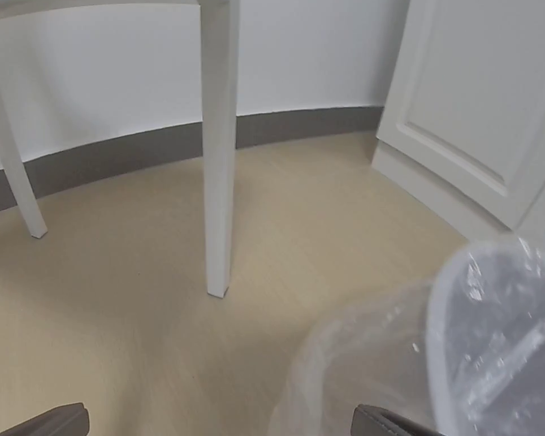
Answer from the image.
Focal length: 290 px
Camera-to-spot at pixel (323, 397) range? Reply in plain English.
About 309 millimetres from the camera.
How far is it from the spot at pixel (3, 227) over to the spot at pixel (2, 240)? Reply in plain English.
Somewhere around 46 millimetres.
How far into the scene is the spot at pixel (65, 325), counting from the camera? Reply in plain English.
318 millimetres, roughly.
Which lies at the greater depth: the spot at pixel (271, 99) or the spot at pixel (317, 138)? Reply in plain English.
The spot at pixel (317, 138) is deeper.
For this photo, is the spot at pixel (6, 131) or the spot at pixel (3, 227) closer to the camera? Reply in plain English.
The spot at pixel (6, 131) is the nearer one.
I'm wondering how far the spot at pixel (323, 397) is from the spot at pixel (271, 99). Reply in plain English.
Best guess: 698 millimetres.
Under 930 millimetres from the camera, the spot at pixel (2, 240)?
Yep.
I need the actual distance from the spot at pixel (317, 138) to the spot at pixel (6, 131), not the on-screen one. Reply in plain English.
That's roughly 802 millimetres.
